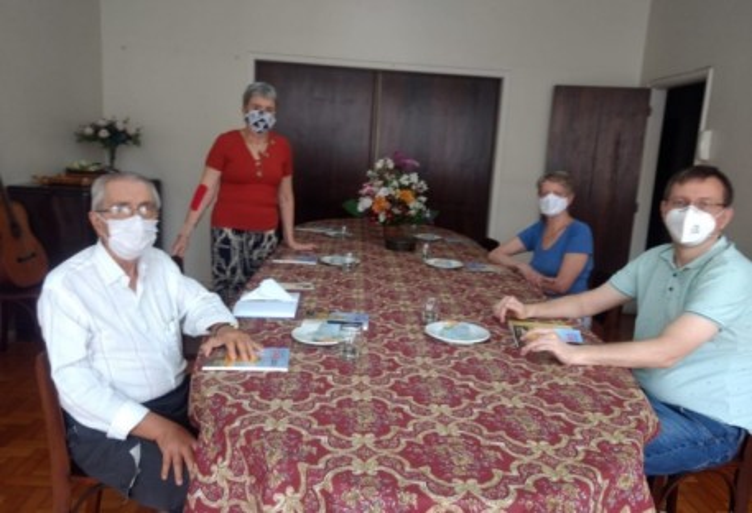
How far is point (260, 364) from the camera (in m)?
1.388
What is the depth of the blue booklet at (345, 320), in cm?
176.4
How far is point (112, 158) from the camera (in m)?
4.551
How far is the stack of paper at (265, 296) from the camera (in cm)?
183.9
